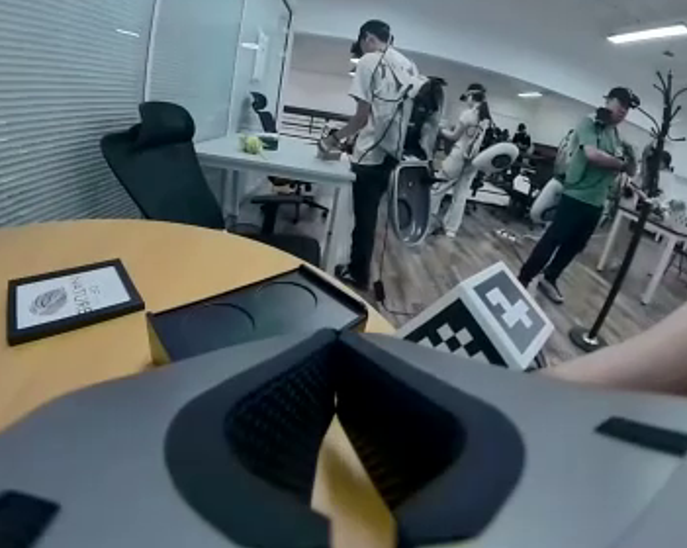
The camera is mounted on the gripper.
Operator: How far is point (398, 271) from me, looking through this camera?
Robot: Around 2.32 meters
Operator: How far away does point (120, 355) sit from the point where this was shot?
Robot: Around 0.33 meters
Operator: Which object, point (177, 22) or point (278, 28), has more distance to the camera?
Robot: Point (278, 28)
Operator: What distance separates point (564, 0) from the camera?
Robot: Around 2.25 meters
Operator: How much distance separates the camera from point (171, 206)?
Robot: Around 1.00 meters
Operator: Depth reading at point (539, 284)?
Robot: Around 2.27 meters
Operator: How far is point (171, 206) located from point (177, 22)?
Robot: Around 0.94 meters
